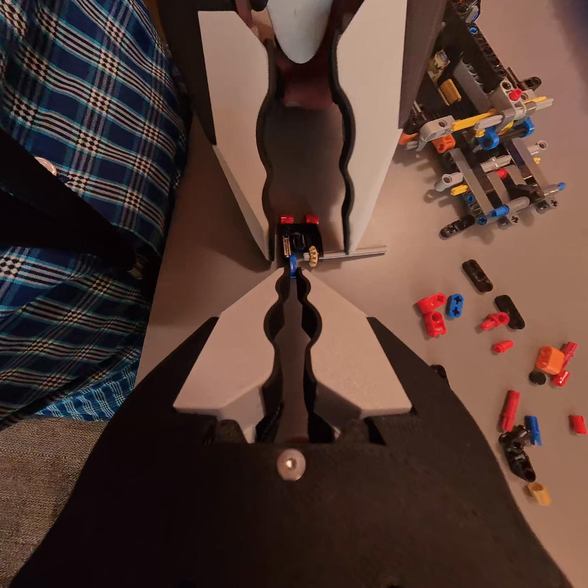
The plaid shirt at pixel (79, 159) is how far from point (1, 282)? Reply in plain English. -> The direct distance between point (1, 282) and the plaid shirt at pixel (79, 159) works out to 5.8 centimetres.
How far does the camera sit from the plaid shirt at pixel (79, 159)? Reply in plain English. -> The z-distance from the camera to the plaid shirt at pixel (79, 159) is 10.7 centimetres.
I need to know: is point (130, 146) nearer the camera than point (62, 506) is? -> Yes.
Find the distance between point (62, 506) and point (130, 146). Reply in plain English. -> Point (62, 506) and point (130, 146) are 118.5 centimetres apart.
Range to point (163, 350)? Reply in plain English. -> Relative to the camera, point (163, 350) sits at a depth of 14.7 centimetres.
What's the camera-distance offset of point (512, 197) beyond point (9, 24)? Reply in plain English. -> How much farther point (512, 197) is than point (9, 24) from the camera: 7.4 centimetres.
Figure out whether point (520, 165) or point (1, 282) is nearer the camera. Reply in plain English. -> Between point (1, 282) and point (520, 165), the one more in the foreground is point (1, 282).
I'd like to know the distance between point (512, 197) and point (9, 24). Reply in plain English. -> The 3D distance between point (512, 197) and point (9, 24) comes to 25.4 centimetres.
